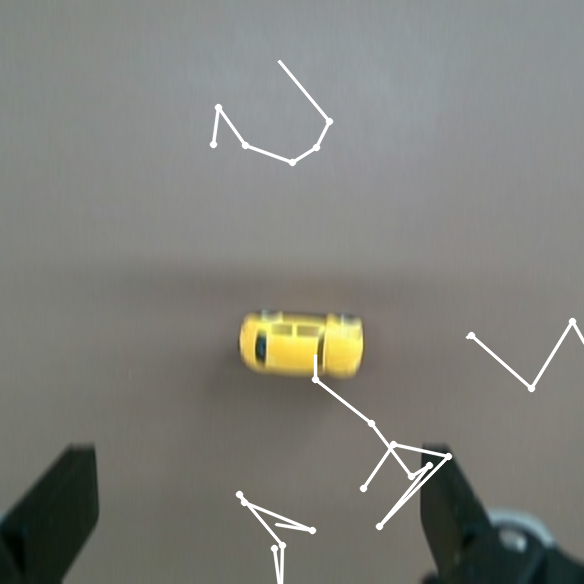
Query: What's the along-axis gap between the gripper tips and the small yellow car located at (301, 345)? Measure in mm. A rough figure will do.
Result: Roughly 280 mm
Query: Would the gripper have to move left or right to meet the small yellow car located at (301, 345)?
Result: Right
